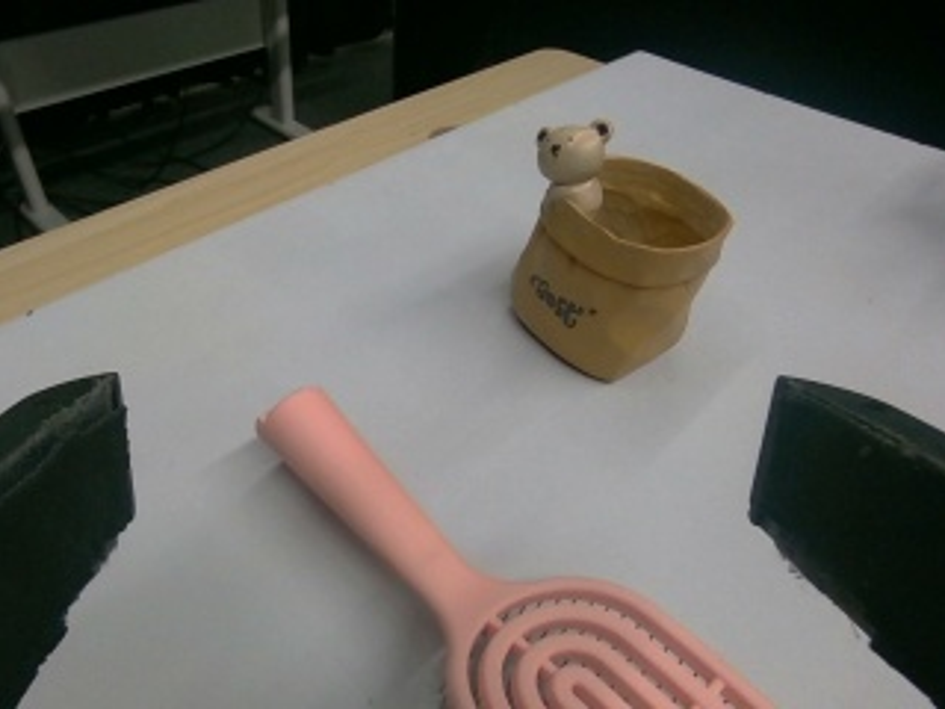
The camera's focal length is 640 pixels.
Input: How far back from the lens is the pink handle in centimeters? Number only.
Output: 23.5
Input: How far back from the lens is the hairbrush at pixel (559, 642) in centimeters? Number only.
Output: 18.7
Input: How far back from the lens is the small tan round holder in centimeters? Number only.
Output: 26.1
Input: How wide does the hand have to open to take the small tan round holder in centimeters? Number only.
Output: 7.2
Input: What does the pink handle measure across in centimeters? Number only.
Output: 2.1
